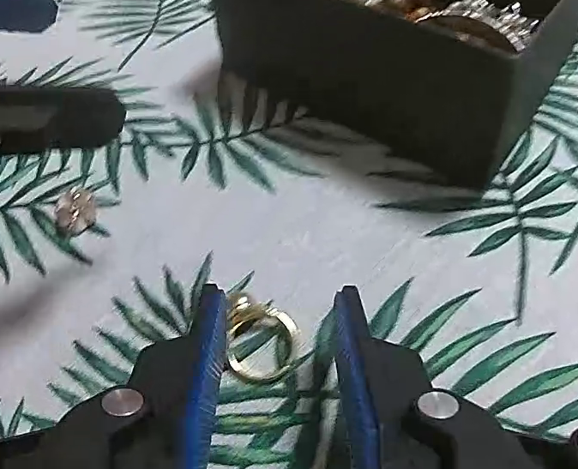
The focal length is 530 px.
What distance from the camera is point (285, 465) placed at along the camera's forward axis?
4.97 inches

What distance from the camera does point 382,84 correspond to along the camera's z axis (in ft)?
0.553

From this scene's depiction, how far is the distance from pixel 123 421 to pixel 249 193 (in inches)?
4.52

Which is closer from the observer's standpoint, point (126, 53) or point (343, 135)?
point (343, 135)

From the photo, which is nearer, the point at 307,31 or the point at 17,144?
the point at 17,144

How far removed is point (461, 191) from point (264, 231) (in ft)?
0.226

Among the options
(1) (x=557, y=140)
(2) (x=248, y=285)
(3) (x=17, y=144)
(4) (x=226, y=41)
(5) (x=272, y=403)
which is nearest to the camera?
(3) (x=17, y=144)

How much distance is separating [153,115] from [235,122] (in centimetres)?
3.7

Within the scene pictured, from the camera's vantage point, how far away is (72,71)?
0.240 m

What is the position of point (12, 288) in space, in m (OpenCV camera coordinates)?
(-0.094, 0.021, 0.163)

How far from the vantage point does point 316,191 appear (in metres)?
0.181

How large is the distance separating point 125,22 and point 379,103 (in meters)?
0.167

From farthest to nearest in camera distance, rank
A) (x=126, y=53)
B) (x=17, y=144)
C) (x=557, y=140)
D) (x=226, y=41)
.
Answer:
(x=126, y=53) > (x=226, y=41) > (x=557, y=140) > (x=17, y=144)

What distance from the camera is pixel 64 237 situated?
6.91 inches

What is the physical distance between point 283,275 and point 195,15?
17.1 centimetres

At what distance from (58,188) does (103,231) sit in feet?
0.108

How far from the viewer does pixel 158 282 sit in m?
0.162

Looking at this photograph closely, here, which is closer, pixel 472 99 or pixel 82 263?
pixel 472 99

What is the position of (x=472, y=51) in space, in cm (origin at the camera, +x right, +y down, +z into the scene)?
(5.2, -5.0, 13.5)

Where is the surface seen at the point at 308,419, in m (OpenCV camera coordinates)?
(0.005, 0.049, 0.133)

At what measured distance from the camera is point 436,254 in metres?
0.162

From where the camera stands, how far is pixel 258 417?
13.5cm

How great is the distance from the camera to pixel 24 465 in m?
0.071
